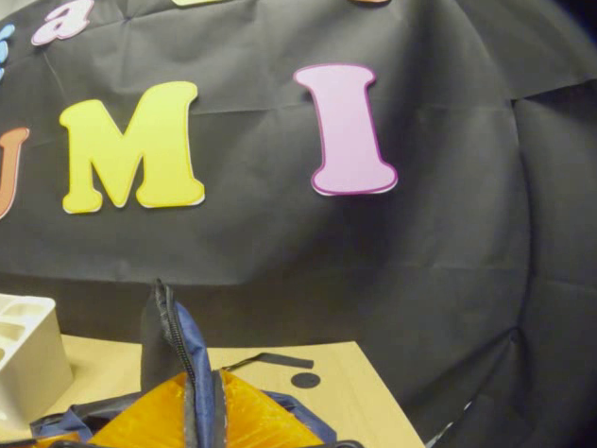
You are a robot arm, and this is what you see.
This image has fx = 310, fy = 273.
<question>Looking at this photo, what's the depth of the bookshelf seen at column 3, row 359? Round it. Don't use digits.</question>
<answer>Twenty-two centimetres</answer>
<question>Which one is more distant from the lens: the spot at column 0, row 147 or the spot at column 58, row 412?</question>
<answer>The spot at column 0, row 147</answer>
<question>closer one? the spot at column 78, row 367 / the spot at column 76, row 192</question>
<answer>The spot at column 78, row 367</answer>
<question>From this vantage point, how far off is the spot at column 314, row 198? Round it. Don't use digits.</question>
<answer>Fifty-seven centimetres</answer>
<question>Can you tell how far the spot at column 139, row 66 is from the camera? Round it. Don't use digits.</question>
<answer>Fifty-six centimetres</answer>
